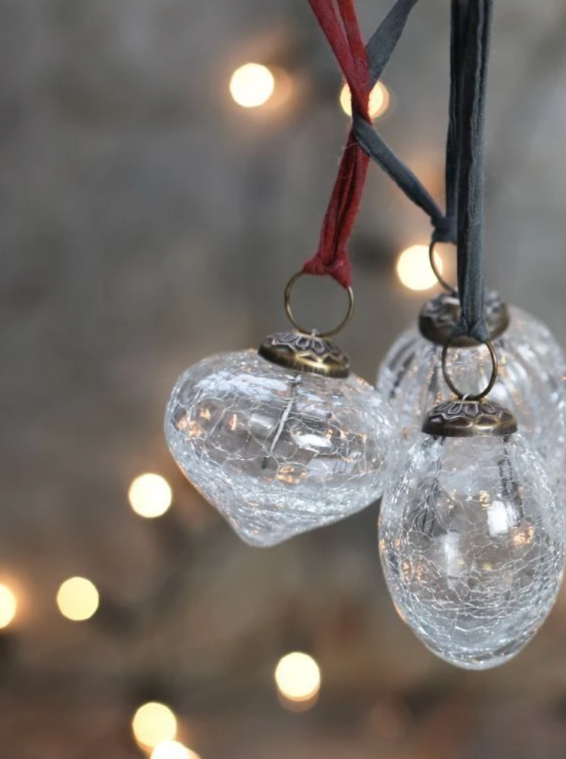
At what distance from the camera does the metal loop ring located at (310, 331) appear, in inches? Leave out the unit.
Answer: 17.1
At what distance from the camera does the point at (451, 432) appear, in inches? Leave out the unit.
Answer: 14.3
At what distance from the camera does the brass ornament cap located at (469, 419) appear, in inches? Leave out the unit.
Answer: 14.3
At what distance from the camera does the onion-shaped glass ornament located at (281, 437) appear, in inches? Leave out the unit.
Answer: 15.0
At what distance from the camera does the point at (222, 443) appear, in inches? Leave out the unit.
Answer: 15.1
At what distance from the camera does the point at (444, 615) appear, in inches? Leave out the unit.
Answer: 14.3
